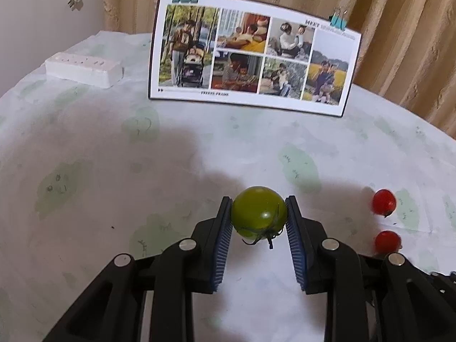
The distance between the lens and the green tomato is 10.3 cm.
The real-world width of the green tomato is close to 2.8 cm.
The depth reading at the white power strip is 24.4 cm.
